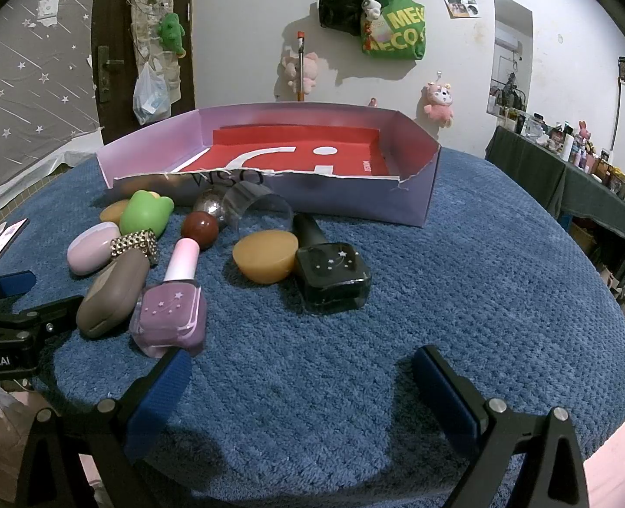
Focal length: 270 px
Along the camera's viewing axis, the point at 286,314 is 13.1 cm out.
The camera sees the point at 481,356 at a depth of 10.9 cm.
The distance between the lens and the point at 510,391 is 9.1 cm.
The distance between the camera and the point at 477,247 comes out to 18.5 cm.
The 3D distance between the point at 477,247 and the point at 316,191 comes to 13.5 cm.
